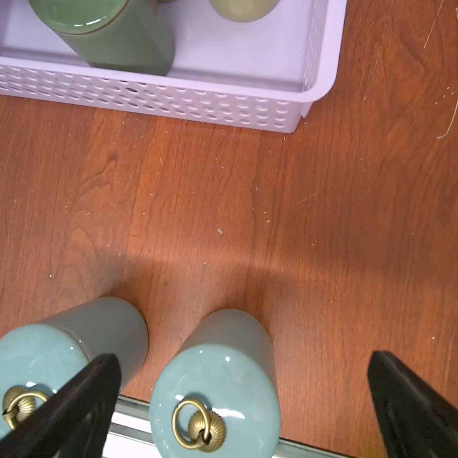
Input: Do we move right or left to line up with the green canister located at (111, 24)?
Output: left
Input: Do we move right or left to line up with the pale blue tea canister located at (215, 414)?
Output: left
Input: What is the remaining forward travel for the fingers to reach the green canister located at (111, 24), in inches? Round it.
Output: 6 inches
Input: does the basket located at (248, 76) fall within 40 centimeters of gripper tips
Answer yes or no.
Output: yes
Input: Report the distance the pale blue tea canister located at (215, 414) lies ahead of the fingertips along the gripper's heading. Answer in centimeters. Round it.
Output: 2 centimeters
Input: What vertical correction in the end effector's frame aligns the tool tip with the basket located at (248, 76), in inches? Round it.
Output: up by 4 inches
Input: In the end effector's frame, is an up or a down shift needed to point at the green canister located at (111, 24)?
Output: up
